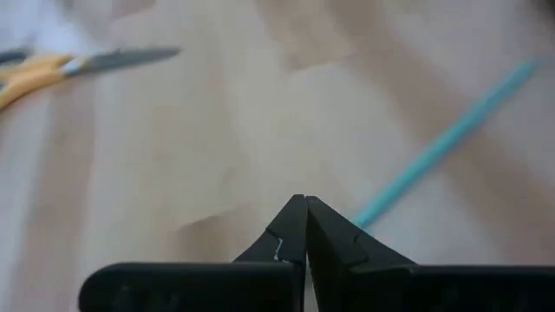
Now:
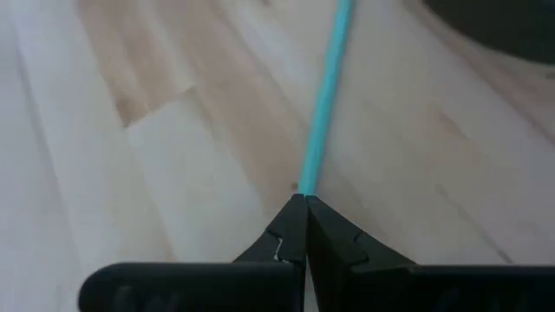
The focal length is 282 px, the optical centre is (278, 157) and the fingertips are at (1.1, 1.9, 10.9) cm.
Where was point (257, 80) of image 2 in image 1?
[420, 56]
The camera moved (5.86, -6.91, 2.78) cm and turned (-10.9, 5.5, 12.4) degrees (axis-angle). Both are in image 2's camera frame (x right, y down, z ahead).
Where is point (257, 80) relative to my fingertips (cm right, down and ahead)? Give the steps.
Match in image 1: (420, 56)
Lens distortion: small
Without the rotation = (420, 56) rotated by (10.9, -5.5, -12.4) degrees = (368, -32)
Shift in y = -32 − 80 = -112 px
Pixels from centre = -32 − 157 = -189 px
Depth = (focal length × move down − pixels from centre × move ahead) ÷ shift = (282 × (-6.91) − (-189) × 2.78) ÷ (-112) = (-1948.62 − (-525.42)) ÷ (-112) = -1423.2 ÷ (-112) = 12.7 cm
Right of the camera = (x − centre x) × depth ÷ focal length = (257 − 278) × 12.7 ÷ 282 = -0.9 cm
Down from the camera = (y − centre y) × depth ÷ focal length = (80 − 157) × 12.7 ÷ 282 = -3.5 cm
From the fingertips = (right, down, depth) − fingertips = (-0.9, -3.5, 12.7) − (1.1, 1.9, 10.9) = (-2.0, -5.4, 1.8) cm
Between the fingers? no
